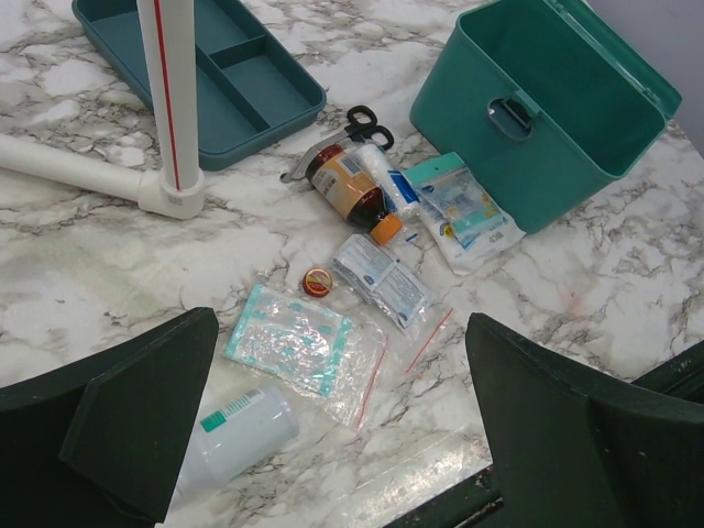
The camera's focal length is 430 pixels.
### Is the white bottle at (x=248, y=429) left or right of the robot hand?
Relative to the gripper, the white bottle at (x=248, y=429) is on the left.

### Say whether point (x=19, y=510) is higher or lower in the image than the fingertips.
Point (x=19, y=510) is lower in the image.

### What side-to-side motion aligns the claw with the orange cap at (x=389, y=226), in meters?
To line the gripper up with the orange cap at (x=389, y=226), it needs to move 0.039 meters right.

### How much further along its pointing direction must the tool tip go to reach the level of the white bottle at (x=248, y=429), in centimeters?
Only counting the approach direction, the white bottle at (x=248, y=429) is forward of the fingertip plane by 1.9 centimeters.

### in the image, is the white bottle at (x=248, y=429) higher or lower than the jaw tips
In the image, the white bottle at (x=248, y=429) appears lower than the jaw tips.

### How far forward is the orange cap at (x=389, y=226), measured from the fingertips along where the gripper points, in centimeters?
Counting only the direction the gripper points, the orange cap at (x=389, y=226) is ahead of the jaw tips by 20.4 centimeters.

